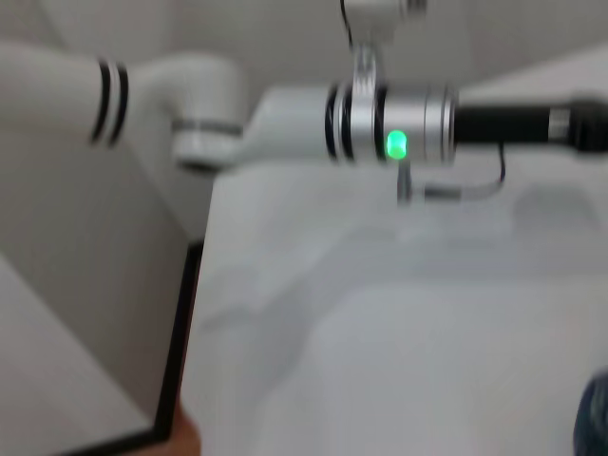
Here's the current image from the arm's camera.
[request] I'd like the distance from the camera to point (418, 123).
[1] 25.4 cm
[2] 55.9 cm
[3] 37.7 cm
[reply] [3]
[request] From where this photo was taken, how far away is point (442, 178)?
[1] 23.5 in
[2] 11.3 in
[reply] [1]
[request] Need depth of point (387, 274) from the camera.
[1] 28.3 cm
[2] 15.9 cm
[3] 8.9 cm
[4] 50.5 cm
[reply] [4]
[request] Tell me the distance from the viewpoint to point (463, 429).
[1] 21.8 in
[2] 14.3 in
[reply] [2]
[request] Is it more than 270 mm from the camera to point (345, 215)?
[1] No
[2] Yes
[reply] [2]
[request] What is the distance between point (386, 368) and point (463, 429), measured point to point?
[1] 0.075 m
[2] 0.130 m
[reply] [1]
